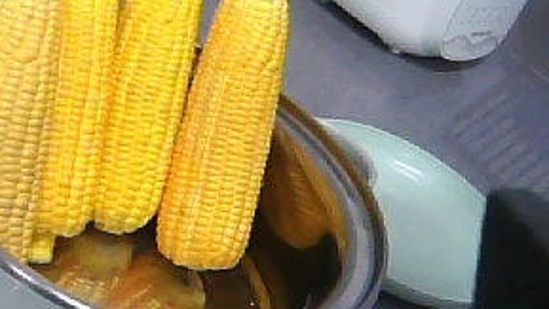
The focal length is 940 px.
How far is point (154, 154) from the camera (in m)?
0.497
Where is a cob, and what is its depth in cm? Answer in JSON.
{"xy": [211, 198], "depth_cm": 49.4}
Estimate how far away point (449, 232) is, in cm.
74.4
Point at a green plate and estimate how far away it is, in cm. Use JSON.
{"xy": [430, 207], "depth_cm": 76.3}
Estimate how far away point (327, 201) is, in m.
0.497
